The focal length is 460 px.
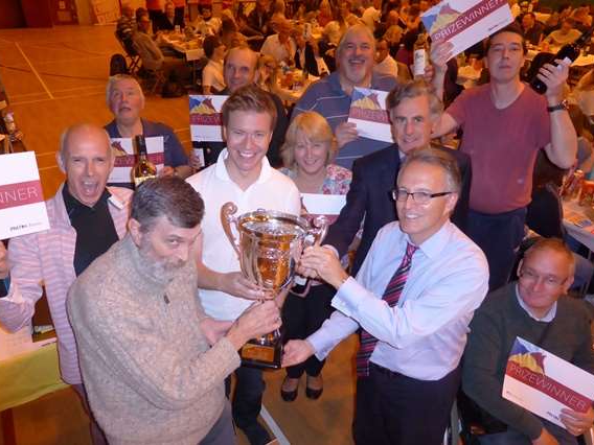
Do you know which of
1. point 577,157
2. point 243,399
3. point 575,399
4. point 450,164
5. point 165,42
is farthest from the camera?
point 165,42

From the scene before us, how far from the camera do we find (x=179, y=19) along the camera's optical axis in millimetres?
16279

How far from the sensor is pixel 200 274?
2134mm

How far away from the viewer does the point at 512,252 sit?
3.54 m

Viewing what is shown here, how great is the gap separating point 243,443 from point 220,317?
4.20 ft

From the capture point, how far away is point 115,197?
7.54 feet

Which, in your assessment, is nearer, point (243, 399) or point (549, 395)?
point (549, 395)

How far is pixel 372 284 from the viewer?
225 cm

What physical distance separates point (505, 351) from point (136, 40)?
33.4 ft

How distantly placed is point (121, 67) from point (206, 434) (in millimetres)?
9369

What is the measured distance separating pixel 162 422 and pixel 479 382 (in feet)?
5.18

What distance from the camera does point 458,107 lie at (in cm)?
353

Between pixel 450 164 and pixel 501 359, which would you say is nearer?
pixel 450 164

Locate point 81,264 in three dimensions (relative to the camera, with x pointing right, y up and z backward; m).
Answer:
(-1.02, -0.20, -2.16)

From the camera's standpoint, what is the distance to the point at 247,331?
179cm

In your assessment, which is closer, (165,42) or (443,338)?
(443,338)

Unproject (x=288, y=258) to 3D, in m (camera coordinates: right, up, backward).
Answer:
(-0.04, -0.15, -1.89)

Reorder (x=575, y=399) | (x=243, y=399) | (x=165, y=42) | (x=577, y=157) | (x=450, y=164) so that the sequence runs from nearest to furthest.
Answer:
(x=450, y=164) < (x=575, y=399) < (x=243, y=399) < (x=577, y=157) < (x=165, y=42)

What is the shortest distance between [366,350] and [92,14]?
74.1ft

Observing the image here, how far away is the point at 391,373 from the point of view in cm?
214

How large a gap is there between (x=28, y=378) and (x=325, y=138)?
2.18 meters

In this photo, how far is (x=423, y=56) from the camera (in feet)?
11.0

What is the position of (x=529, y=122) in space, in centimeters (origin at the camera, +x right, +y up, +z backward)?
(164, 71, -327)
